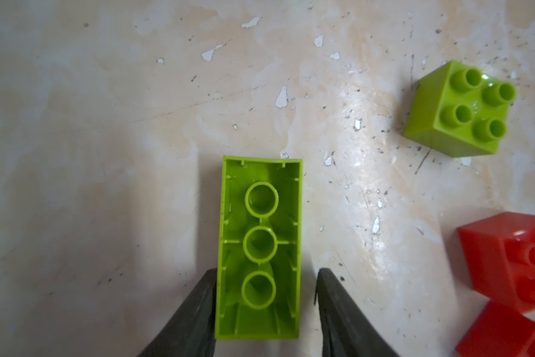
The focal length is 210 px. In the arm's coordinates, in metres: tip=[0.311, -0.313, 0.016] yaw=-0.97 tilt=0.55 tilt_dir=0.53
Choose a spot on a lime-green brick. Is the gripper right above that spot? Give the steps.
Lime-green brick: pixel (463, 101)
Going straight down, the gripper lands at: (266, 281)
Gap right in the image ≈ 0.091 m
Gap up in the image ≈ 0.077 m
Image right, in the arm's axes = (cos(yaw), sin(yaw)) = (cos(-0.97), sin(-0.97)) = (0.565, -0.825)
Image up, in the arm's axes = (-sin(yaw), cos(yaw)) = (0.825, 0.565)
Move = gap right * image right + gap up * image up = 0.091 * (0.565, -0.825) + 0.077 * (0.825, 0.565) = (0.115, -0.032) m
Goal = tip + move = (0.311, -0.313) + (0.115, -0.032) = (0.426, -0.345) m
Distance to move = sqrt(0.115^2 + (-0.032)^2) = 0.119 m
Lined up (within 0.02 m)? 0.119 >= 0.02, so no
